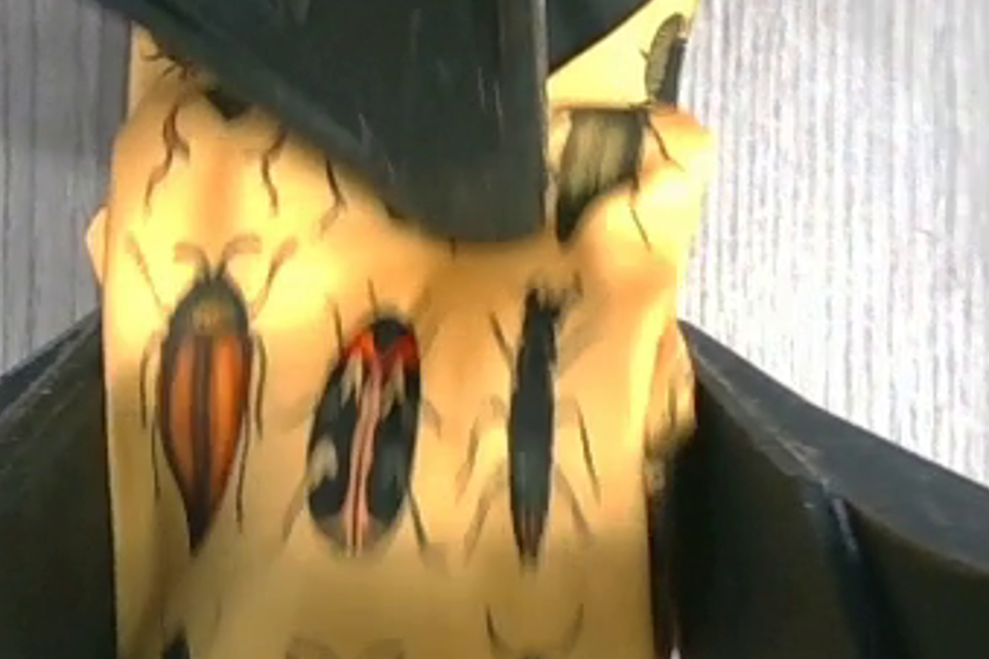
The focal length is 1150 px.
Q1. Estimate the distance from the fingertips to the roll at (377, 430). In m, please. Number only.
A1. 0.036

